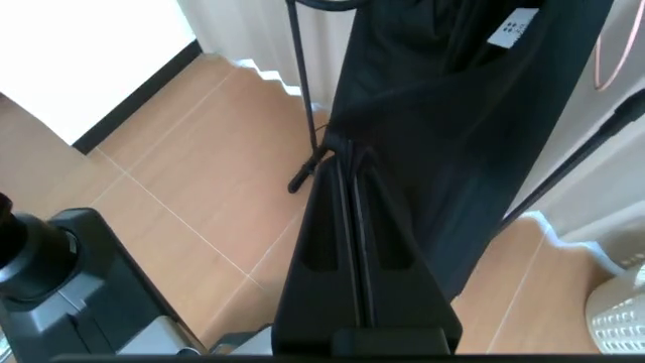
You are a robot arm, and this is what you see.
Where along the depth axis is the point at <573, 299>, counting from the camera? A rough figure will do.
114 cm
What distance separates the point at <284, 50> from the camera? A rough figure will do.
145 cm
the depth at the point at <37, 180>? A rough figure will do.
161 cm
